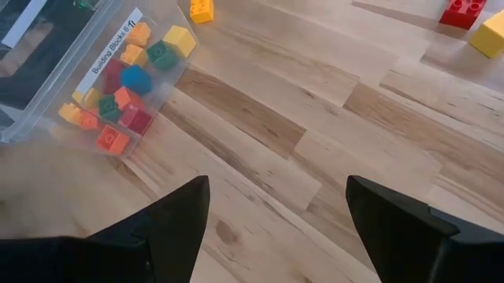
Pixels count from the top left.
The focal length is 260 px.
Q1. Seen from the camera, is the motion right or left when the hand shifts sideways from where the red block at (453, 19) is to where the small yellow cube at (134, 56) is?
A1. left

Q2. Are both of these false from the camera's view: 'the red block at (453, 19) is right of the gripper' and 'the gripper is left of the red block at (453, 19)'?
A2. no

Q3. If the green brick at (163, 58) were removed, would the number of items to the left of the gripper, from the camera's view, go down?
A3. yes

